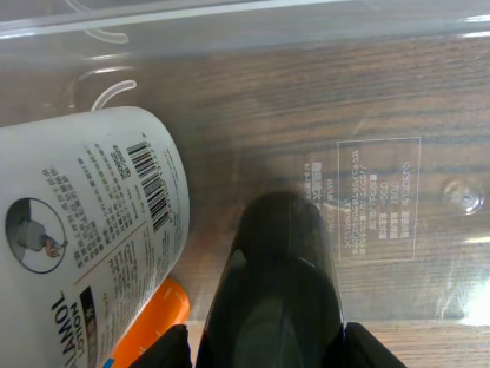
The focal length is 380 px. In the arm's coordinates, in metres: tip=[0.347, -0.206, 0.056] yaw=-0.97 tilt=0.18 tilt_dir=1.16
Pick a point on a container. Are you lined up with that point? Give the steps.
Container: at (476, 89)
Going straight down, the gripper lands at: (283, 243)
Error right in the picture ≈ 0.065 m
Error up in the picture ≈ 0.061 m
Picture right, in the arm's axes = (cos(yaw), sin(yaw)) = (cos(-0.97), sin(-0.97)) = (0.565, -0.825)
Picture up, in the arm's axes = (-sin(yaw), cos(yaw)) = (0.825, 0.565)
Move = error right × picture right + error up × picture up = 0.065 × (0.565, -0.825) + 0.061 × (0.825, 0.565) = (0.087, -0.019) m
New position = tip + move = (0.347, -0.206) + (0.087, -0.019) = (0.434, -0.225) m
Distance to move = √(0.087² + (-0.019)²) = 0.089 m
Lined up (within 0.02 m)? 0.089 ≥ 0.02, so no
